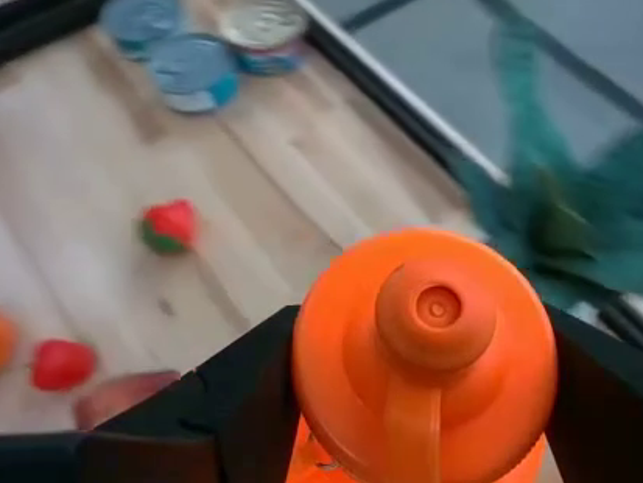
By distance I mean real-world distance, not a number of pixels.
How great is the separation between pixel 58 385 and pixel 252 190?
224mm

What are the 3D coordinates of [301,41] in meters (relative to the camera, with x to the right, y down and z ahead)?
(-0.020, -0.213, 0.548)

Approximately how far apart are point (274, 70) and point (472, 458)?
1.727ft

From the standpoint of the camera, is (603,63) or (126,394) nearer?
(126,394)

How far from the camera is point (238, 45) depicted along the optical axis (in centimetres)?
52.8

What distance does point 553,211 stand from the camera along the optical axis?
264 millimetres

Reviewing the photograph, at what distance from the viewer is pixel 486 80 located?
166.7 centimetres

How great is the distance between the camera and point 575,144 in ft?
4.938

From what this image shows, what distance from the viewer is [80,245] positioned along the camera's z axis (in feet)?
1.580

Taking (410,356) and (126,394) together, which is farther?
(126,394)

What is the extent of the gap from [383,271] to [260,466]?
0.120ft

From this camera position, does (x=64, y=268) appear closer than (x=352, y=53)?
Yes

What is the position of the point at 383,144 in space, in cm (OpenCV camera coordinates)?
(6.3, -9.7, 50.4)

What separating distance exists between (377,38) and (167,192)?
1.525 meters

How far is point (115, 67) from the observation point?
0.586 metres

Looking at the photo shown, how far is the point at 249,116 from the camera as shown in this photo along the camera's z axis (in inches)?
21.13

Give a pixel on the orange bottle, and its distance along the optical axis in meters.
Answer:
(424,377), 0.074 meters

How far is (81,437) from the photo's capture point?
0.038 m
